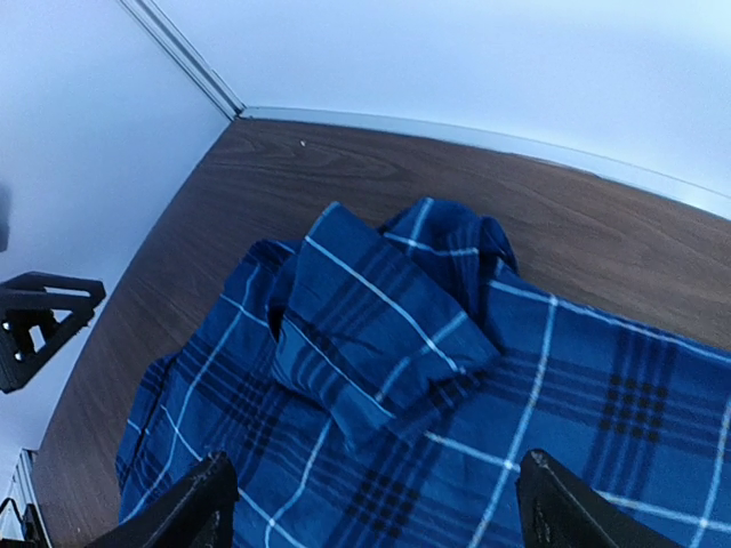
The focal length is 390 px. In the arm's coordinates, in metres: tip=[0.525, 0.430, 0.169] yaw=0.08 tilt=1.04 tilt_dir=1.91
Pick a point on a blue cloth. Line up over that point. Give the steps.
Blue cloth: at (374, 373)
Going straight down, the gripper lands at: (474, 482)
Offset right in the image: about -0.044 m
Offset up in the image: about 0.065 m
Image right, in the arm's axes = (cos(yaw), sin(yaw)) = (cos(0.08), sin(0.08)) = (0.997, 0.080)
Image up, in the arm's axes = (-sin(yaw), cos(yaw)) = (-0.080, 0.997)
Move = offset right * image right + offset up * image up = -0.044 * (0.997, 0.080) + 0.065 * (-0.080, 0.997) = (-0.049, 0.061) m
Goal = tip + move = (0.525, 0.430) + (-0.049, 0.061) = (0.476, 0.491) m
Distance to move = sqrt((-0.049)^2 + 0.061^2) = 0.078 m
Lined up before the move (within 0.02 m)? 0.078 >= 0.02, so no
